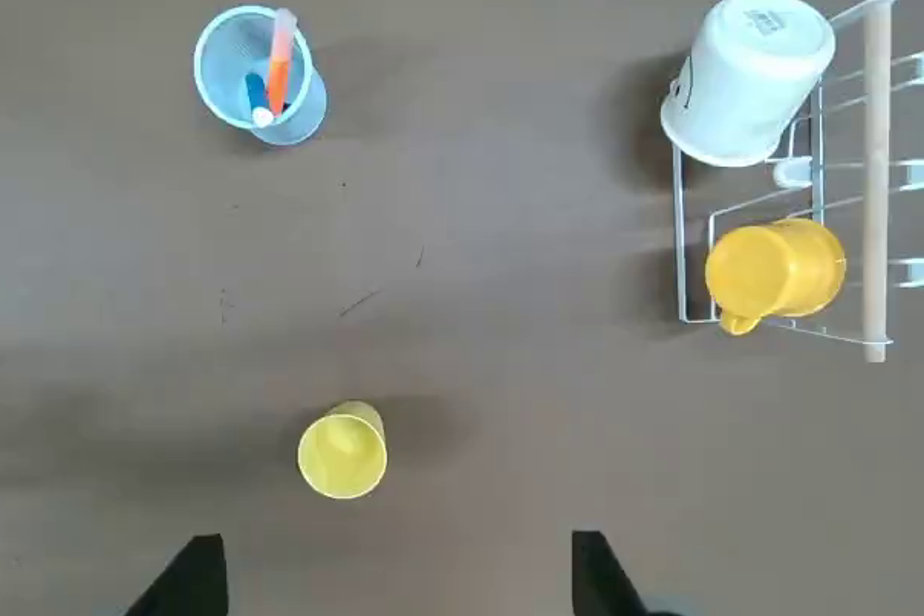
Prompt: Is the gripper more to the left than the yellow cup near (344,451) is? Return a boolean.
Response: False

Prompt: I need the approach-axis distance from the fingertips to the yellow cup near (344,451).
Response: 403 mm.

